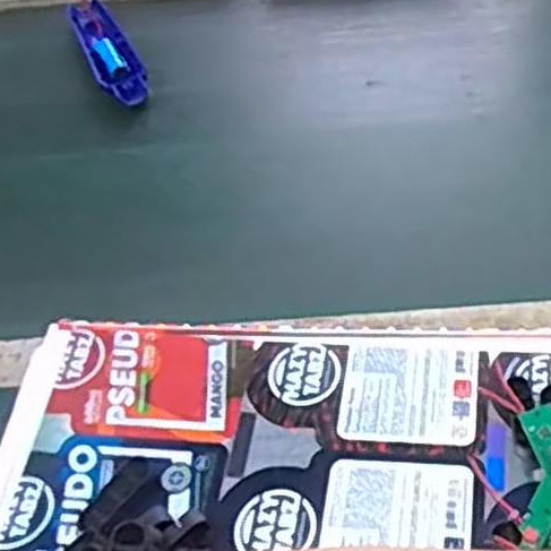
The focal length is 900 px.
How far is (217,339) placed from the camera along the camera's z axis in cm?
56.8

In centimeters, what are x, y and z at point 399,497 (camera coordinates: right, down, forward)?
(6.8, 12.0, 48.8)

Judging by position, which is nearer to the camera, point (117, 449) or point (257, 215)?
point (117, 449)

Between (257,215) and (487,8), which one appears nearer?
(257,215)

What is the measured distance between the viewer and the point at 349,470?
502 millimetres

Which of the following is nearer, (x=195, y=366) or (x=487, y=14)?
(x=195, y=366)

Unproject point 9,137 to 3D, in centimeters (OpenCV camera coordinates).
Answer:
(-22.3, -11.9, 80.3)

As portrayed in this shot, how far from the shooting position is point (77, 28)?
82.9 centimetres

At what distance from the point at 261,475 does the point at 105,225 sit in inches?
11.41

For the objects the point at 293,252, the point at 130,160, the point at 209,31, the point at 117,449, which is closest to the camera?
the point at 117,449

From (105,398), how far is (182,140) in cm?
25.2

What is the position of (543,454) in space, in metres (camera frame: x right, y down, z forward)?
(0.141, 0.094, 0.462)

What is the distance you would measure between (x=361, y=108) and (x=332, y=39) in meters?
0.12

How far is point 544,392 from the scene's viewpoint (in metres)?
0.50

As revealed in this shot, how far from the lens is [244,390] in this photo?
1.779 ft

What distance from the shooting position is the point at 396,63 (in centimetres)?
75.3

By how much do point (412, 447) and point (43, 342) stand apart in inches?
9.52

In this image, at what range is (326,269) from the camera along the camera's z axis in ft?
2.08

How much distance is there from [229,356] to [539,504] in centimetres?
20.8

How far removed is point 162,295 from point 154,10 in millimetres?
336

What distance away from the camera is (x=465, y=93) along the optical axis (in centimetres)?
71.4

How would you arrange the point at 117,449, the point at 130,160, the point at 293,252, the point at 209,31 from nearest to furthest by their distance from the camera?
the point at 117,449 → the point at 293,252 → the point at 130,160 → the point at 209,31

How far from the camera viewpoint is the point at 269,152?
0.69 metres
